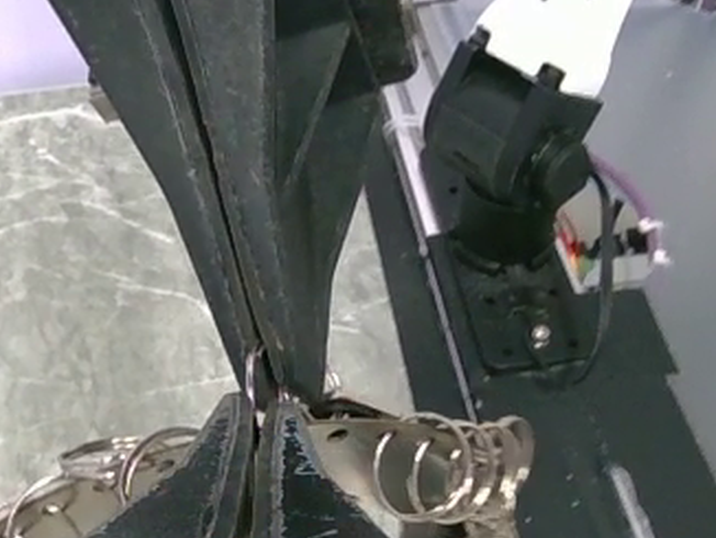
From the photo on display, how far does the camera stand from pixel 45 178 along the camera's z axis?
0.635m

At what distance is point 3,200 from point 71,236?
69 mm

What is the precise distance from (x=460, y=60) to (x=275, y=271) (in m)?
0.353

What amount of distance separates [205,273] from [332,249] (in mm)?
34

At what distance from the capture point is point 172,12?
0.148 m

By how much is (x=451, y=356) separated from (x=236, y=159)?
1.305ft

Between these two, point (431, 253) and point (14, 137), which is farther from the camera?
point (14, 137)

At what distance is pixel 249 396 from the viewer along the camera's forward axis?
153mm

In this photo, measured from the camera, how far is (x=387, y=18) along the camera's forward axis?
188mm

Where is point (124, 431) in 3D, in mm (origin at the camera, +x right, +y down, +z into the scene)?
(-137, 95, 492)

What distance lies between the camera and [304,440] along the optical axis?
0.119 m

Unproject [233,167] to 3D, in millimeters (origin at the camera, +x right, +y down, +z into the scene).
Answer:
(-21, -17, 148)

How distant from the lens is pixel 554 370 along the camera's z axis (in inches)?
20.24

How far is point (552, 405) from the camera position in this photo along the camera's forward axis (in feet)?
1.645

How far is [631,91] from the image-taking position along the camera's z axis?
694 mm

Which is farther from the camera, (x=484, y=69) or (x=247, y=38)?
(x=484, y=69)

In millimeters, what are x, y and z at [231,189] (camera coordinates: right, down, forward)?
(-22, -14, 148)

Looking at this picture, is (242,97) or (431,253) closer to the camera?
(242,97)

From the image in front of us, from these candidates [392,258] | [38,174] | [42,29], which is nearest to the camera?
[392,258]

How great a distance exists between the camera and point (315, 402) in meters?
0.160

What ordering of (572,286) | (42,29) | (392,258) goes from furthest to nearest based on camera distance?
(42,29) → (392,258) → (572,286)

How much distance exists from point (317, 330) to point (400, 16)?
7.2 centimetres

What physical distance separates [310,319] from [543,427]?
1.173ft
